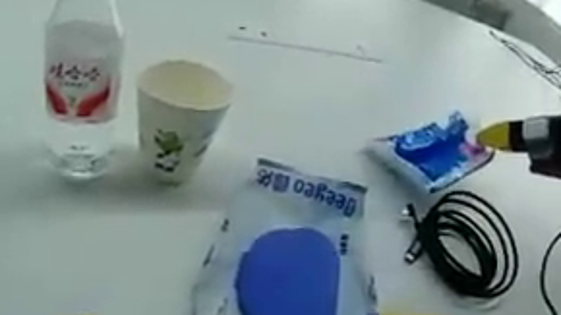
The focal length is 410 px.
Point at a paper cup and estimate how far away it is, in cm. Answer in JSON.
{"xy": [192, 113], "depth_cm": 27.9}
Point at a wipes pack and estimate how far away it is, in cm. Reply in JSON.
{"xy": [287, 286], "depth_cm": 26.5}
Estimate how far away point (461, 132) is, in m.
0.41
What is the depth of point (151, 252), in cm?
27.4
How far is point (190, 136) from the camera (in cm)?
29.6
